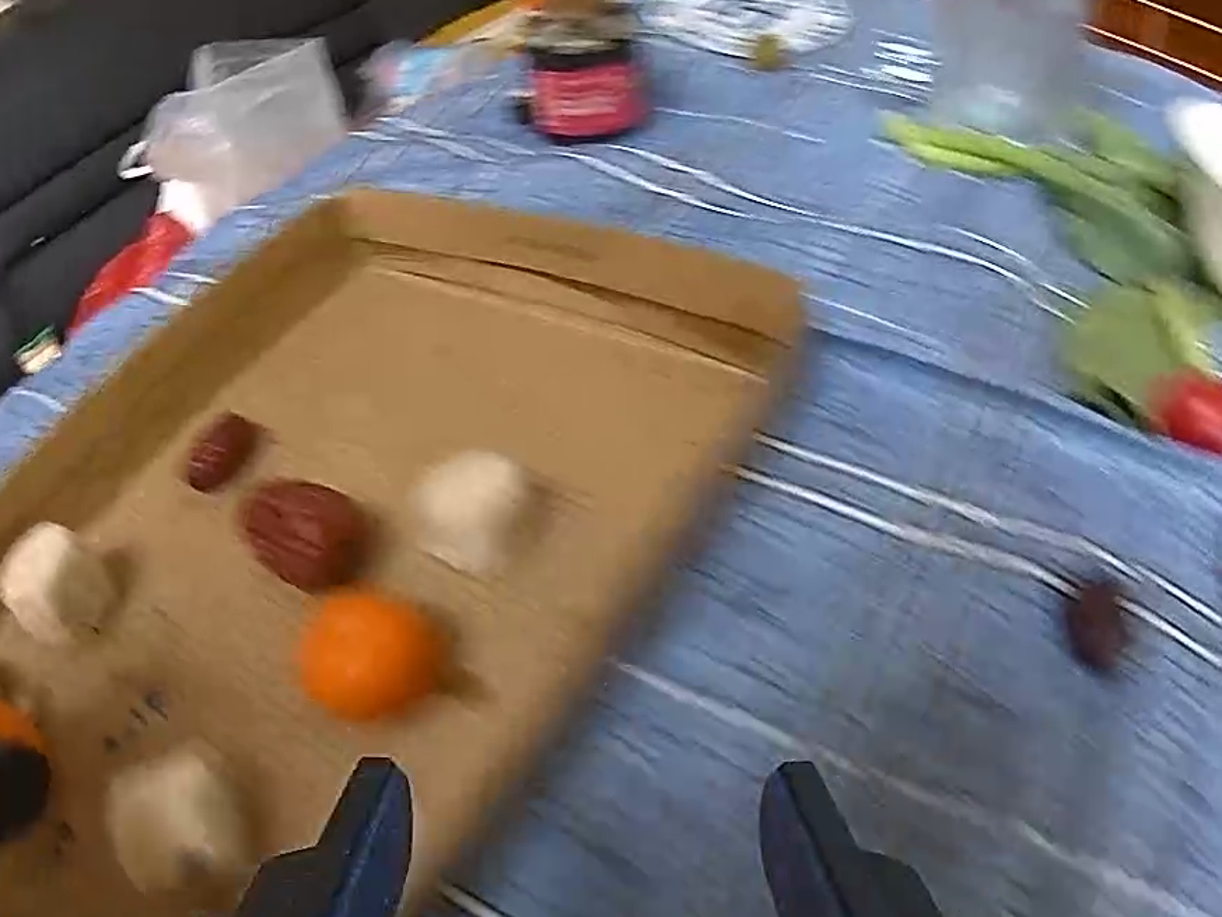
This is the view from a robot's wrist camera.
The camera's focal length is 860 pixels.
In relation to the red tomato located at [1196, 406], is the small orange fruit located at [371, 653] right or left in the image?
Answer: left
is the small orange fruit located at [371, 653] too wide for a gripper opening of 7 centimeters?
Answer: no
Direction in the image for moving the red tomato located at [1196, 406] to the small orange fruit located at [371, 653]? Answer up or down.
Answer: down
